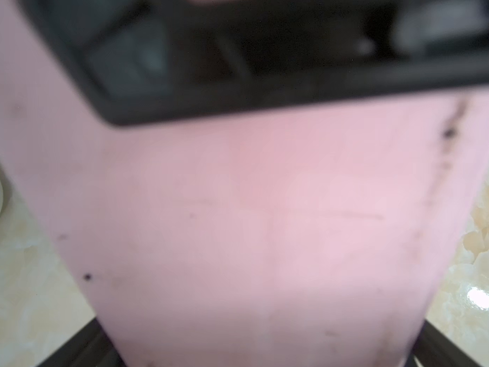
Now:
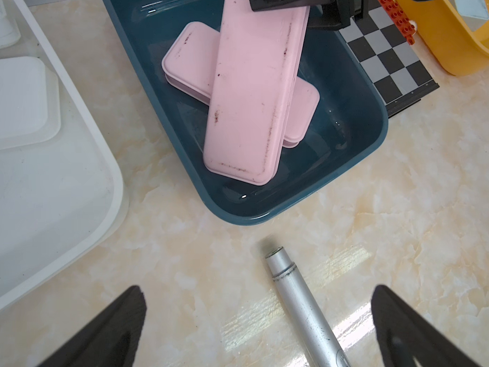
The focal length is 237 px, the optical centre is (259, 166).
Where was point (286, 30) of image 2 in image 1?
moved
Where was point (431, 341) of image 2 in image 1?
on the gripper
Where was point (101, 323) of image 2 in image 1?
on the gripper
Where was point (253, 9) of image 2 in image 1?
moved
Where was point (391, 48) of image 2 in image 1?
out of view
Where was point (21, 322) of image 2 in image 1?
out of view
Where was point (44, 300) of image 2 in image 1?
out of view
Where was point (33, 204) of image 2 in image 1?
out of view
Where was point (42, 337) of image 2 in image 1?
out of view
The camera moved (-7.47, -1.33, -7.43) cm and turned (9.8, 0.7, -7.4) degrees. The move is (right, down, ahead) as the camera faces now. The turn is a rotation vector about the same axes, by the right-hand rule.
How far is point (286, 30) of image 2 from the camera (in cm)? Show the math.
Same point in image 1: it moved, so can't triangulate
Depth by eye ≈ 22.3 cm
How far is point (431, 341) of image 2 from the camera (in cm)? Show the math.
Same point in image 1: it moves with the camera, so can't triangulate
Depth by eye ≈ 6.6 cm
